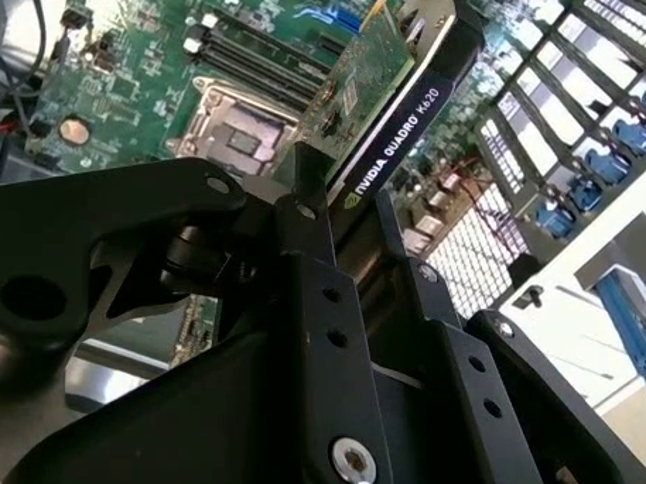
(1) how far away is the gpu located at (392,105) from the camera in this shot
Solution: It's 4.9 inches away.
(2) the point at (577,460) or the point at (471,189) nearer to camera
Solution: That's the point at (577,460).
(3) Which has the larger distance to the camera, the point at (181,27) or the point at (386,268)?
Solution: The point at (181,27) is deeper.
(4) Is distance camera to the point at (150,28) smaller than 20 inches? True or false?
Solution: True.
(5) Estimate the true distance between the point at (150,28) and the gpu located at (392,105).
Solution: 11.2 inches or so.
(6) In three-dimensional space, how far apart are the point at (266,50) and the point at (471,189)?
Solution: My estimate is 7.0 inches.
